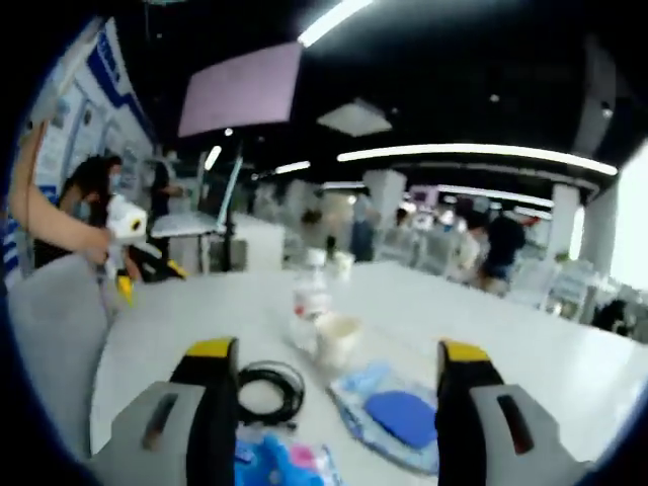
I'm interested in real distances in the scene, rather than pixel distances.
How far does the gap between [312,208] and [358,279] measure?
17.481 ft

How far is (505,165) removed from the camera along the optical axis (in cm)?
347.2

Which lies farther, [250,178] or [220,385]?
[250,178]

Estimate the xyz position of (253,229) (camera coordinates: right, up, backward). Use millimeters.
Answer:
(-787, 174, -2008)

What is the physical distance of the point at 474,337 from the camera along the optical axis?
41.6 cm

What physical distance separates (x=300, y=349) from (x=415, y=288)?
22.22 inches

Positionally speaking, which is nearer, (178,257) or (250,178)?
(178,257)

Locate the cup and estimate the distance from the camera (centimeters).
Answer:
(334, 339), 28.3 centimeters

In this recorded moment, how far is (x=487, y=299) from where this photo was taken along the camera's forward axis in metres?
0.69

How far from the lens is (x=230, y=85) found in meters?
0.60

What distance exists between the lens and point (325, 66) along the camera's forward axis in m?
1.99

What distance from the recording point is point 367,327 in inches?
18.16

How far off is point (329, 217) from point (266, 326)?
208.85 inches

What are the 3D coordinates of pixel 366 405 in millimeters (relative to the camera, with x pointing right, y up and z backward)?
(43, -211, -227)

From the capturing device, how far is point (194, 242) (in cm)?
155.6

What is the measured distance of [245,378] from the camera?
247 mm

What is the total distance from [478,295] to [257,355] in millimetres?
833

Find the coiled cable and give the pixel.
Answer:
[268, 389]
